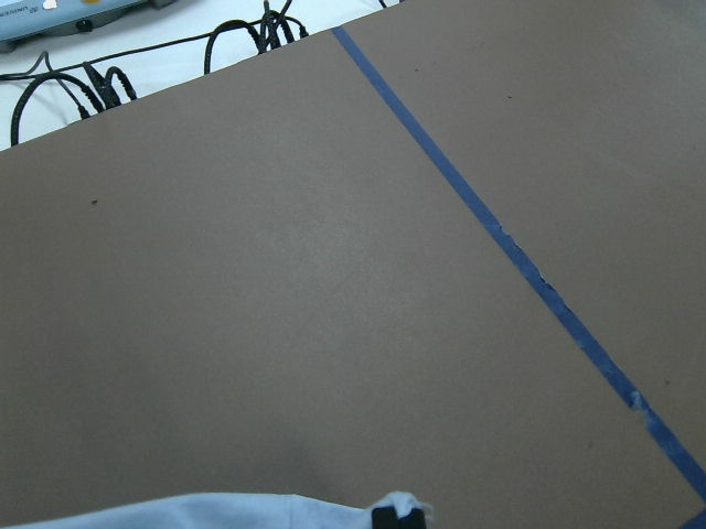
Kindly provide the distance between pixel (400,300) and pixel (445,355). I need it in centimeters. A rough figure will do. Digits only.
4
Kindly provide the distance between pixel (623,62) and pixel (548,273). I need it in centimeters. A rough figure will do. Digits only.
20
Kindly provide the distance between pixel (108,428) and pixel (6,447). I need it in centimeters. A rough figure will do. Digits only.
5
